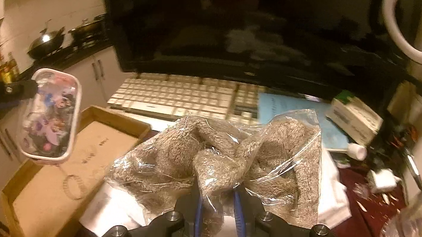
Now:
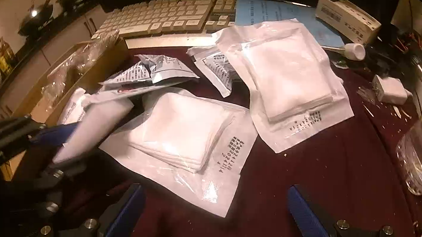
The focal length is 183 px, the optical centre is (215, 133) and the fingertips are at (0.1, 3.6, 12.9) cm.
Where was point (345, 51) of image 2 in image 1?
[349, 151]
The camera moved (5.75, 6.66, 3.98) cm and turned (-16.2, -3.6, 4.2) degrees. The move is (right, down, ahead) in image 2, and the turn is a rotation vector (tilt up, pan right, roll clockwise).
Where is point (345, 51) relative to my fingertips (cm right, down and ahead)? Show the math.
Same point in image 1: (349, 151)
Lens distortion: too large to triangulate
Depth by eye ≈ 20.1 cm
Right of the camera ≈ 19.4 cm
Down from the camera ≈ -12.3 cm
From the fingertips = (right, down, depth) - fingertips = (19.4, -12.3, 20.1) - (0.1, 3.6, 12.9) = (19.3, -15.9, 7.2) cm
Between the fingers? no
